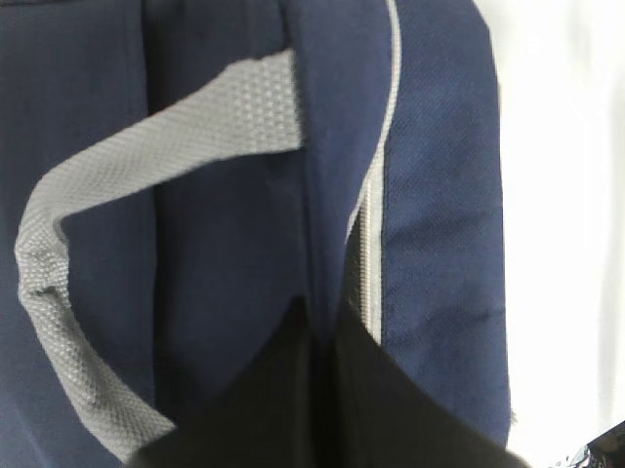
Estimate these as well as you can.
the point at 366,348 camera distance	0.091 m
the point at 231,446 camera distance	0.058 m
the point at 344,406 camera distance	0.074 m
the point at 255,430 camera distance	0.063 m
